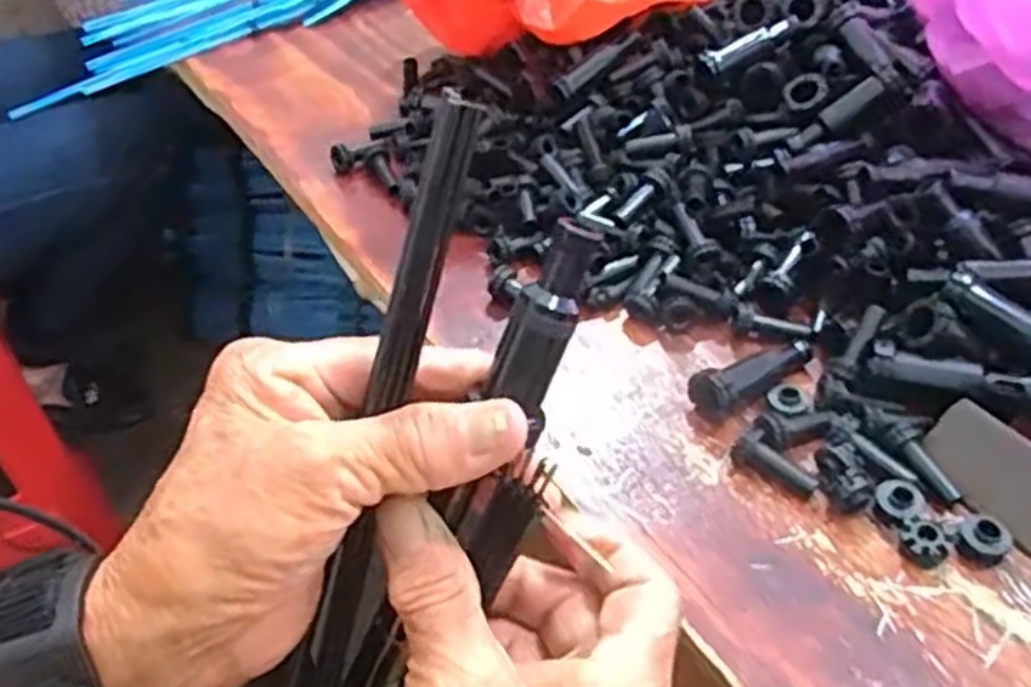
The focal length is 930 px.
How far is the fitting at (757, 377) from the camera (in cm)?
44.4
